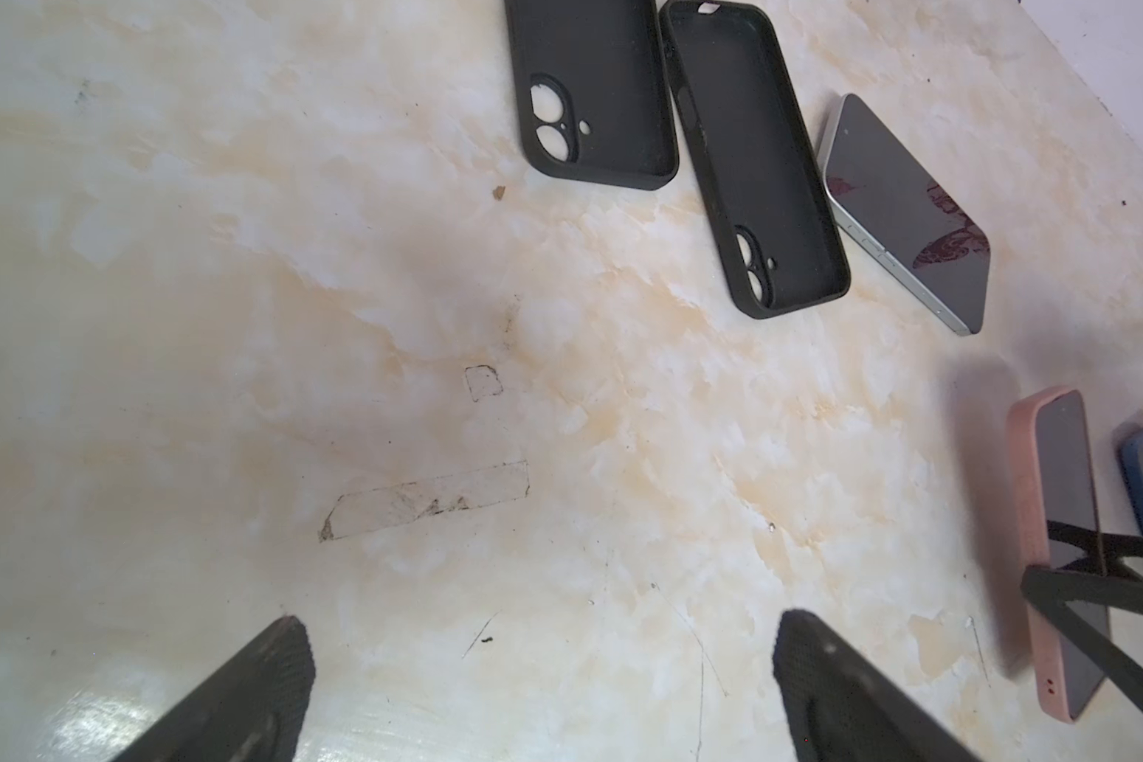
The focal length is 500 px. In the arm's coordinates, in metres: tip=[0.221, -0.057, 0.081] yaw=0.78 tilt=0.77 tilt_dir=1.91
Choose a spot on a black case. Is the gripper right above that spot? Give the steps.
Black case: pixel (584, 60)
Going straight down, the gripper lands at: (449, 582)
Offset right in the image ≈ 0.051 m
Offset up in the image ≈ 0.195 m
Image right, in the arm's axes = (cos(yaw), sin(yaw)) = (cos(0.78), sin(0.78)) = (0.711, 0.703)
Image up, in the arm's axes = (-sin(yaw), cos(yaw)) = (-0.703, 0.711)
Move = offset right × image right + offset up × image up = 0.051 × (0.711, 0.703) + 0.195 × (-0.703, 0.711) = (-0.101, 0.174) m
Target = tip + move = (0.221, -0.057) + (-0.101, 0.174) = (0.120, 0.117) m
Length of the move = √((-0.101)² + 0.174²) = 0.201 m
Lined up (within 0.02 m)? 0.201 ≥ 0.02, so no
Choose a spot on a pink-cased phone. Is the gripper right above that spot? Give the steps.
Pink-cased phone: pixel (1057, 549)
Going straight down, the gripper lands at: (449, 582)
Offset right in the image ≈ 0.298 m
Offset up in the image ≈ -0.004 m
Image right, in the arm's axes = (cos(yaw), sin(yaw)) = (cos(0.78), sin(0.78)) = (0.711, 0.703)
Image up, in the arm's axes = (-sin(yaw), cos(yaw)) = (-0.703, 0.711)
Move = offset right × image right + offset up × image up = 0.298 × (0.711, 0.703) + (-0.004) × (-0.703, 0.711) = (0.215, 0.207) m
Target = tip + move = (0.221, -0.057) + (0.215, 0.207) = (0.436, 0.150) m
Length of the move = √(0.215² + 0.207²) = 0.298 m
Lined up (within 0.02 m)? 0.298 ≥ 0.02, so no
